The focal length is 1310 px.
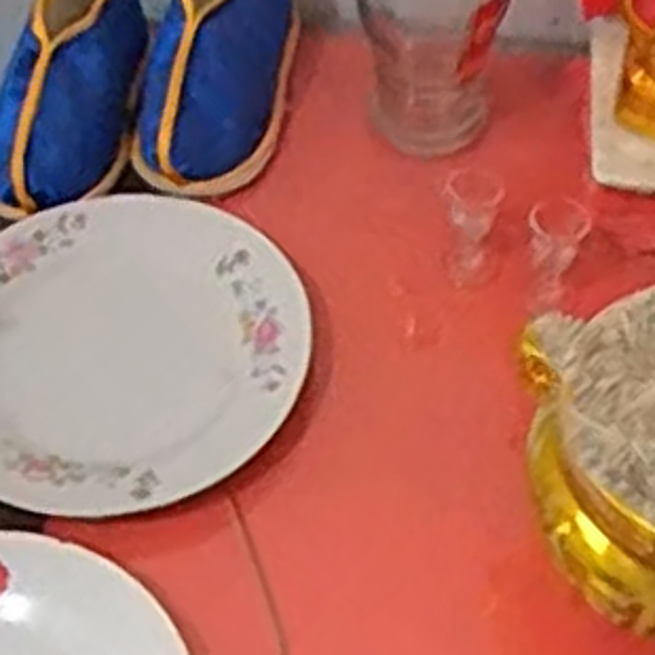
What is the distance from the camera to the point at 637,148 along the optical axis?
2.247ft

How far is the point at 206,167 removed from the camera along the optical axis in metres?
0.747

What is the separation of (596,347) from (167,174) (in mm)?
298

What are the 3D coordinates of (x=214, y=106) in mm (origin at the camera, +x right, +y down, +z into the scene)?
(-65, -127, 746)

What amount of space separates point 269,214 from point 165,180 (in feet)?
0.202

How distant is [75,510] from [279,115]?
0.293 metres

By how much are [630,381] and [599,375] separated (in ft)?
0.042

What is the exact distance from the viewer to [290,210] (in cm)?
74.9

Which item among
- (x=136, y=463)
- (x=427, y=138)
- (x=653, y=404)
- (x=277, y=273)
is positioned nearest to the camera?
(x=653, y=404)

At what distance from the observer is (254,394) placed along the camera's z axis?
658 millimetres

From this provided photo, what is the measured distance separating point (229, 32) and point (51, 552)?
32.5 cm

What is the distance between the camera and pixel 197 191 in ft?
2.438

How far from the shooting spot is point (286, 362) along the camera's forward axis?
66.6cm

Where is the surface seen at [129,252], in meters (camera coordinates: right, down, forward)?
(-0.109, -0.042, 0.721)

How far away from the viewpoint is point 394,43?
727 millimetres

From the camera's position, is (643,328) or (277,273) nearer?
(643,328)

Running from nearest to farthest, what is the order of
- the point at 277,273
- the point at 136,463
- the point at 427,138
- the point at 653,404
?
the point at 653,404 < the point at 136,463 < the point at 277,273 < the point at 427,138

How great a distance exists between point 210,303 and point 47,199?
136mm

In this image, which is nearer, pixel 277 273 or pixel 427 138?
pixel 277 273

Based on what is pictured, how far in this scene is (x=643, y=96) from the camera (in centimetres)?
66.9

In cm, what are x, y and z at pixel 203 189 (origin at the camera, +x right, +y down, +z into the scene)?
(-7.1, -7.9, 74.5)

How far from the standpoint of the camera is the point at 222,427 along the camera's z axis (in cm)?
64.8
